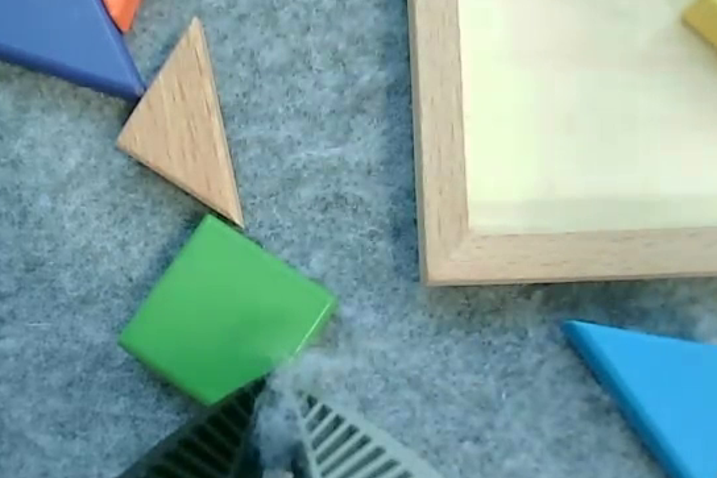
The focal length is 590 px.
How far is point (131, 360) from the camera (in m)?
0.140
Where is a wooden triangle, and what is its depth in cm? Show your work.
Position in the image: (186, 125)
Edges: (117, 143), (222, 121)
Size in pixels = √((222 − 117)² + (143 − 121)²) = 107 px
Real size ≈ 2.4 cm
Depth = focal length × real size ÷ size in pixels = 590 × 2.4 ÷ 107 = 13.2 cm
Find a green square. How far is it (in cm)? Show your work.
Position in the image: (226, 327)
Edges: (178, 389), (274, 256)
Size in pixels = √((274 − 178)² + (389 − 256)²) = 164 px
Real size ≈ 3.5 cm
Depth = focal length × real size ÷ size in pixels = 590 × 3.5 ÷ 164 = 12.6 cm
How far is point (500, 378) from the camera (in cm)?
13.4
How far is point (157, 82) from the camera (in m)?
0.136
